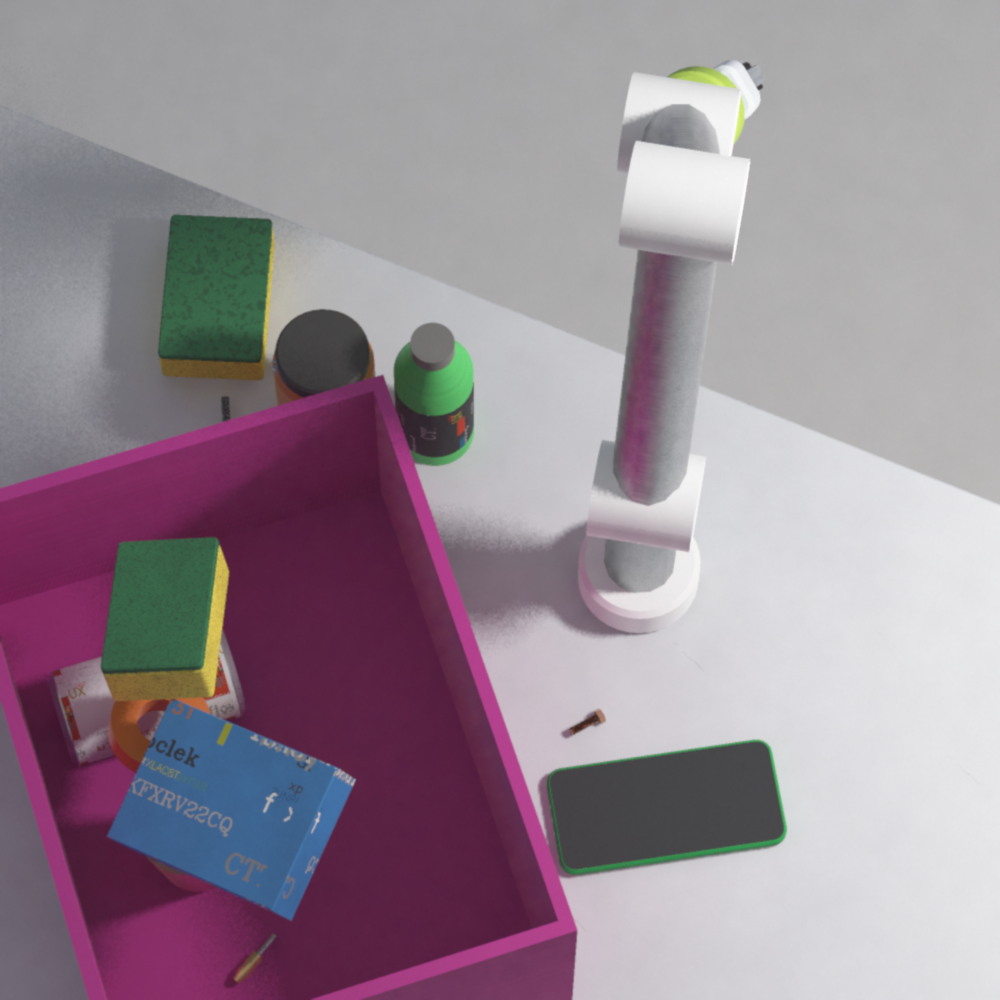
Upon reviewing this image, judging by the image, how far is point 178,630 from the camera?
2.377m

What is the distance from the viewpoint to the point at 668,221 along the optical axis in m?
2.198

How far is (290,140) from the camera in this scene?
3515mm

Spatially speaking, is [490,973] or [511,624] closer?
[490,973]

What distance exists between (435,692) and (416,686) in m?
0.014

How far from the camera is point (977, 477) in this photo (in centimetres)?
338.1

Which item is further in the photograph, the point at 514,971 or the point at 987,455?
the point at 987,455

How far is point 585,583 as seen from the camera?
2.542m

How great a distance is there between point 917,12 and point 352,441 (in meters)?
1.250

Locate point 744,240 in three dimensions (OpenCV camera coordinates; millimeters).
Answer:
(229, -243, 3474)

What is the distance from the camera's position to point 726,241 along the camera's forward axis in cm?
219.8

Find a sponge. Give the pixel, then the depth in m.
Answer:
[216,297], 2.622 m

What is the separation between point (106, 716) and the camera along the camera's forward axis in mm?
2470

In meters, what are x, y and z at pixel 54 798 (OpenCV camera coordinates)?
(-0.301, 0.202, 2.512)

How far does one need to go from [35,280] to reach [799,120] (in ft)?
3.530

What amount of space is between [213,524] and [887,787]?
0.495 m

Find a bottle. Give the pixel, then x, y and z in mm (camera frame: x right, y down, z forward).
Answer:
(435, 395), at (-44, -71, 2512)

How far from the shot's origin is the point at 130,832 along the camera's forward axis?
2.372 meters

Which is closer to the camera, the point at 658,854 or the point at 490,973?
the point at 490,973
